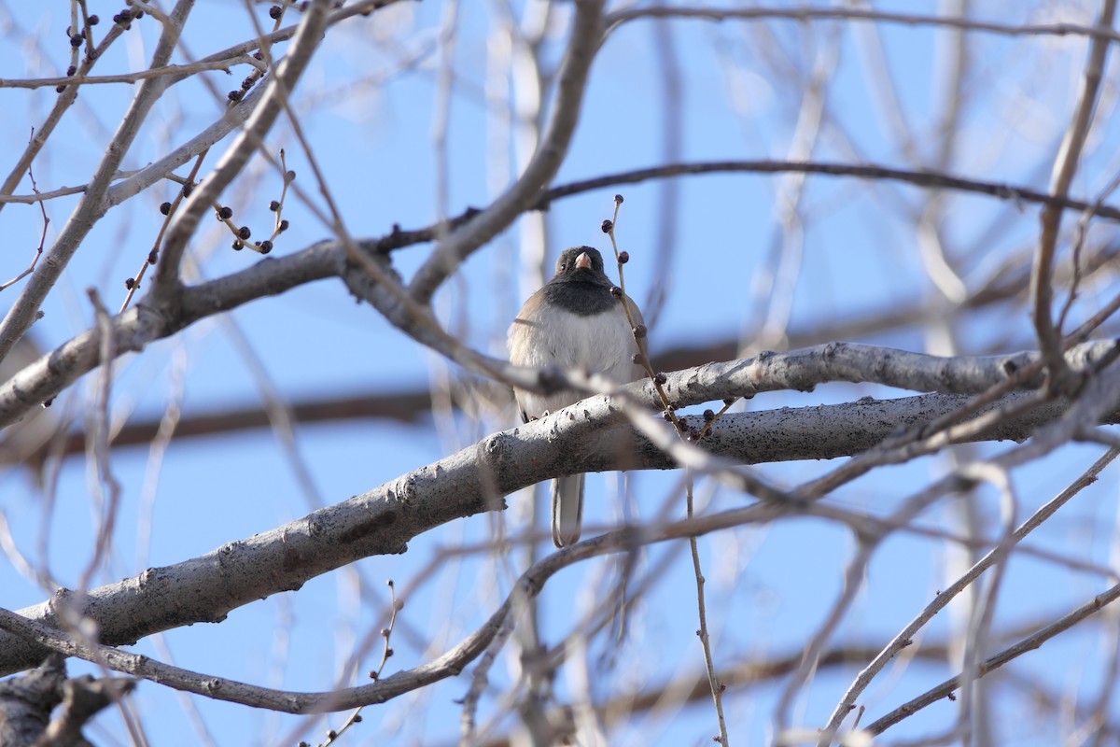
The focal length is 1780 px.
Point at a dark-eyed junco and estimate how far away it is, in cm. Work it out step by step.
Location: (576, 345)
Opposite edges: (560, 546), (581, 246)
Span in the image = √((581 − 560)² + (546 − 246)²) = 301 px
Physical span ≈ 14.8 cm
Depth = focal length × physical span / span in the image = 1780 × 14.8 / 301 = 87.5 cm
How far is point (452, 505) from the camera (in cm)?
63.1
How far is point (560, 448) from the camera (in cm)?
62.2
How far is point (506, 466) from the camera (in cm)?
62.8
